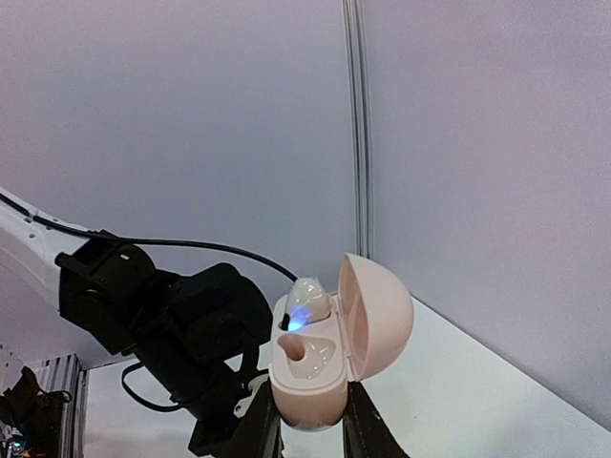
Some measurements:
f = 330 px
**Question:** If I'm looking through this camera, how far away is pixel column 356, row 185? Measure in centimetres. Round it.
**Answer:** 75 cm

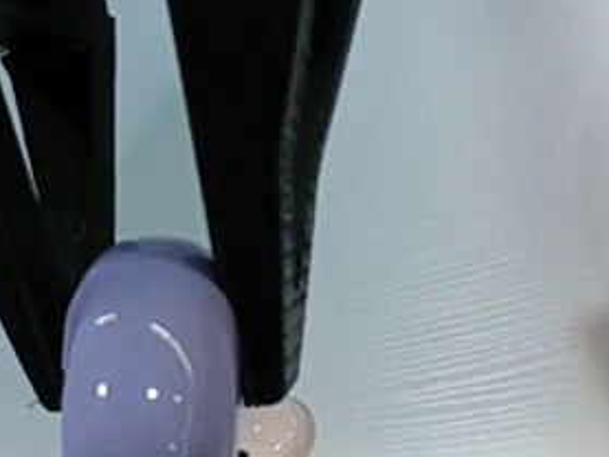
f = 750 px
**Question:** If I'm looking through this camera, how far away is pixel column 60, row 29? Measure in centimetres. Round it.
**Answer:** 11 cm

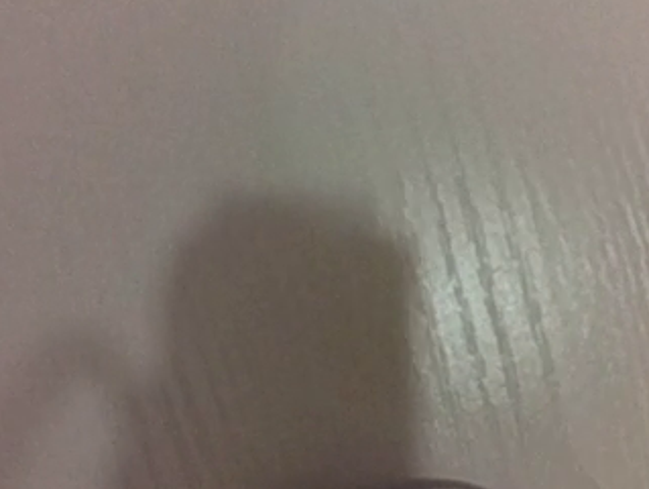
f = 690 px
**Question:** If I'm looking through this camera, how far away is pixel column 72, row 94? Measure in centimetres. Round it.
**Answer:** 11 cm

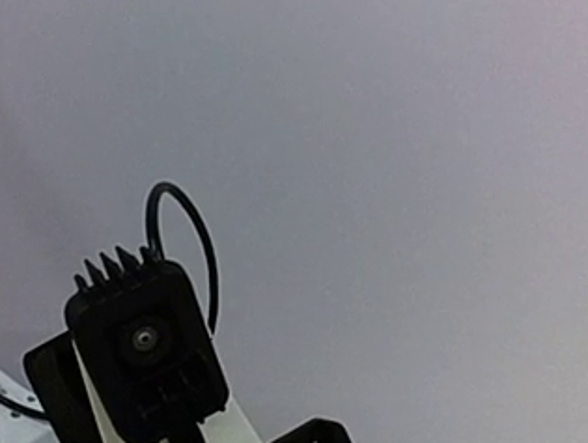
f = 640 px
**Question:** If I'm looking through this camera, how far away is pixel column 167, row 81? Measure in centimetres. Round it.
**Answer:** 51 cm

